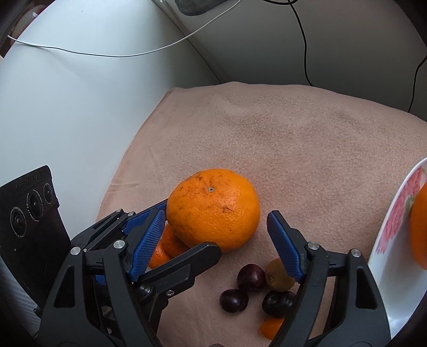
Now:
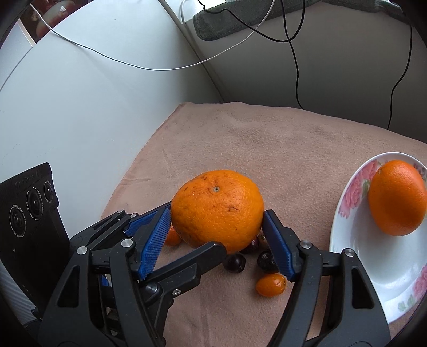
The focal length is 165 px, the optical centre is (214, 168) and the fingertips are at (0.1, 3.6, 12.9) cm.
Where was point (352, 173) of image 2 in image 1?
[390, 180]
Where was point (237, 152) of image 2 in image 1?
[235, 148]
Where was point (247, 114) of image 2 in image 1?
[246, 96]
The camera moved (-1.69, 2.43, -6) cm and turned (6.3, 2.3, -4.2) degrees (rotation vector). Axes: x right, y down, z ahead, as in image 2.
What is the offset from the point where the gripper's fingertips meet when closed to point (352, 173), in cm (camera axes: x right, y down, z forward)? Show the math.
In image 1: (390, 180)
Lens distortion: too large to triangulate
Depth ≈ 14.4 cm
Right of the camera ≈ 16.4 cm
Down from the camera ≈ 0.5 cm
Offset = (right, down, depth) - fingertips = (16.4, 0.5, 14.4) - (0.1, 3.6, 12.9) = (16.3, -3.1, 1.5) cm
Between the fingers? no
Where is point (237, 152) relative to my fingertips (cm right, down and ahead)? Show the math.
In image 1: (235, 148)
Lens distortion: small
With the camera's turn undone = (235, 148) rotated by (-6.3, -2.3, 4.2) degrees = (229, 168)
Disparity in y = 168 - 152 = 16 px
Pixels from centre = 168 - 168 = 0 px
Depth = (focal length * move down - pixels from centre * move ahead) / disparity = (165 * 2.43 - 0 * (-6)) / 16 = (400.95 - 0) / 16 = 400.95 / 16 = 25.1 cm
Right of the camera ≈ 3.5 cm
Down from the camera ≈ -2.6 cm
Offset = (right, down, depth) - fingertips = (3.5, -2.6, 25.1) - (0.1, 3.6, 12.9) = (3.4, -6.2, 12.2) cm
Between the fingers? no
